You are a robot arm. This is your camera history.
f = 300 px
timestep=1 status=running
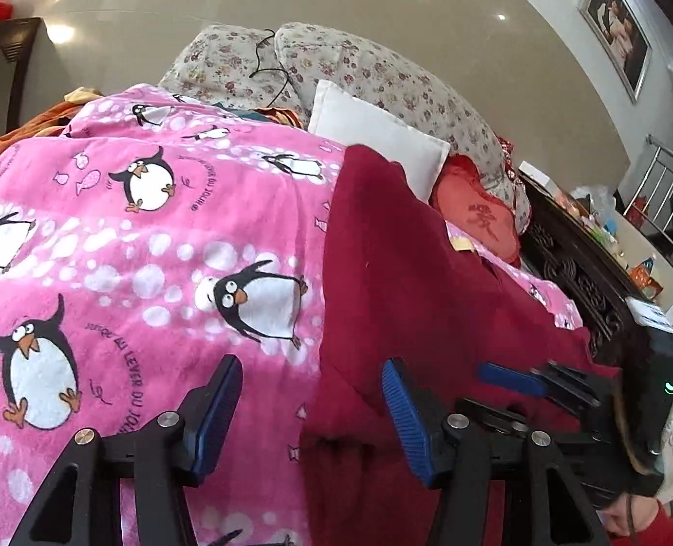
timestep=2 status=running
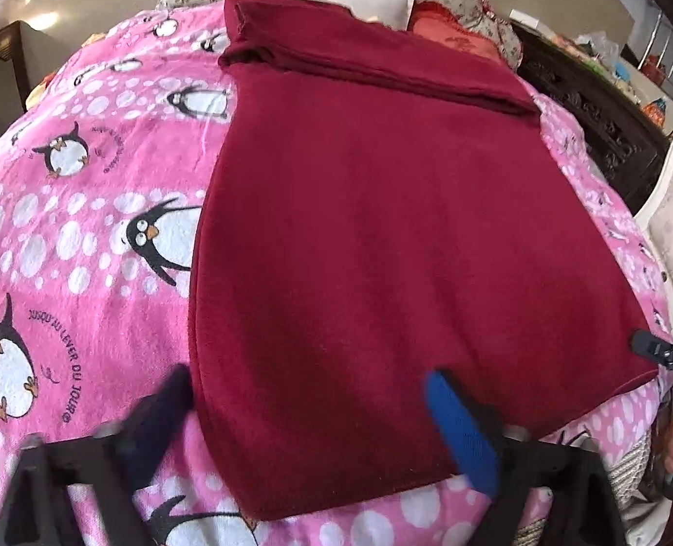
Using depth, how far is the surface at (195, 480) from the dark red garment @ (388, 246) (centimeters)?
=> About 14 centimetres.
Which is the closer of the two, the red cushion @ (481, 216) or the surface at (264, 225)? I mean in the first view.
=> The surface at (264, 225).
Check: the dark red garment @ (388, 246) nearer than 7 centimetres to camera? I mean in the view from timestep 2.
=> No.
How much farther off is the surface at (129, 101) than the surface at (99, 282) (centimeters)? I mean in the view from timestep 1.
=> The surface at (129, 101) is farther by 15 centimetres.
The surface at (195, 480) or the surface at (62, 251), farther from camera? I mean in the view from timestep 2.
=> The surface at (62, 251) is the more distant one.
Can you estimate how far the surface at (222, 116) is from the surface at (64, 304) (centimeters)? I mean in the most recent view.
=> Somewhere around 16 centimetres.
